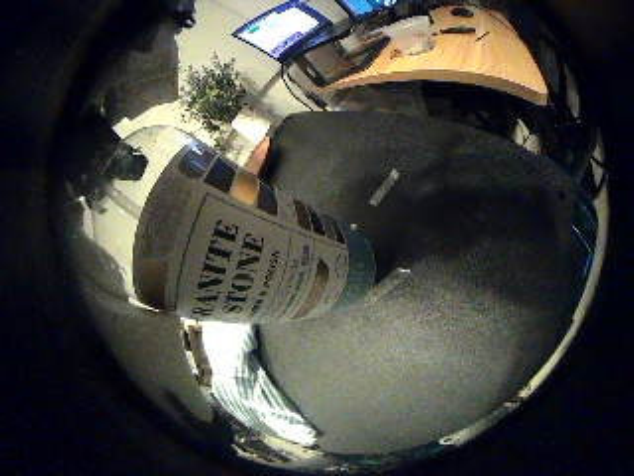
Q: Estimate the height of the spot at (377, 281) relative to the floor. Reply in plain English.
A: It's 0.0cm up.
